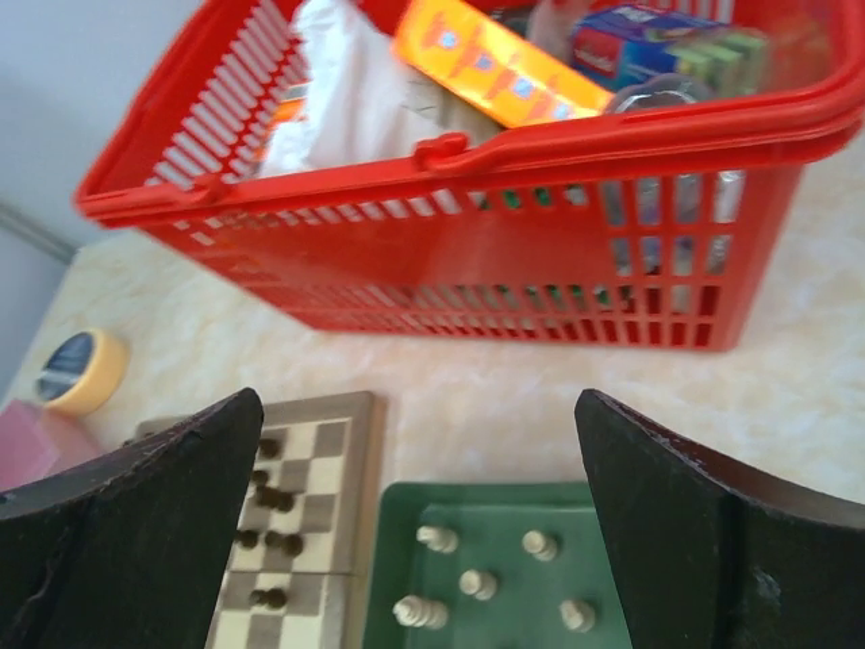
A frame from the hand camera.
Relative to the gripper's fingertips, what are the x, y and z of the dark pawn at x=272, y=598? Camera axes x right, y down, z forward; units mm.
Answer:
(-113, 176, 234)
